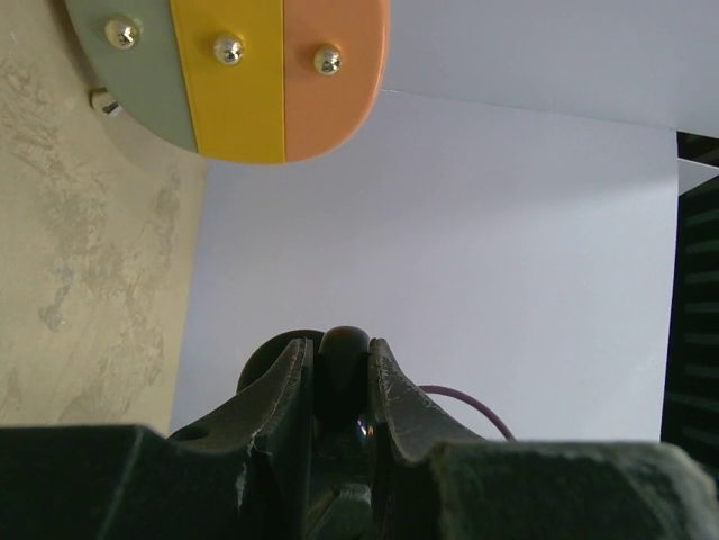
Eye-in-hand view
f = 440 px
[request] Tell me the distance between the camera and point (544, 82). No need to be exact.
[reply] About 31 inches.
[request] Seen from the camera, which is farther off, point (158, 81) or point (373, 150)?
[reply] Point (373, 150).
[request] In this picture, how far from the camera is point (335, 106)? No need to be exact.
[reply] About 14 inches.
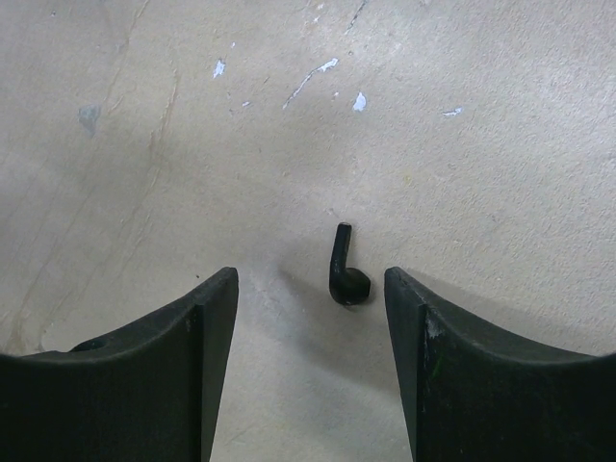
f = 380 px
[request] Tell me the distance between the camera and point (546, 240). No need to be exact.
[reply] About 5 inches.
[request] Seen from the camera, which is farther off, point (537, 17) or point (116, 264)?
[reply] Point (116, 264).
[request] In this picture, how far from the camera is point (169, 17)? No need to be exact.
[reply] About 7 inches.
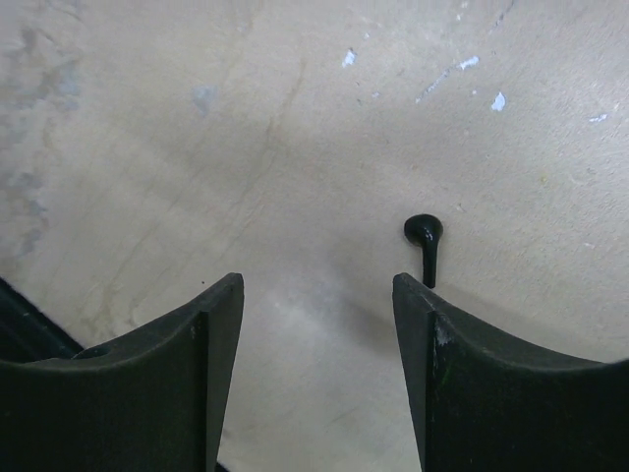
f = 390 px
[request] Tell me the distance between the camera and point (168, 123). No need to be exact.
[reply] About 9 inches.
[request] Seen from the camera, which is farther off, point (549, 230) or point (311, 251)?
[reply] Point (311, 251).
[request] In this picture, how far from the camera is point (509, 255)? No need to be exact.
[reply] About 6 inches.
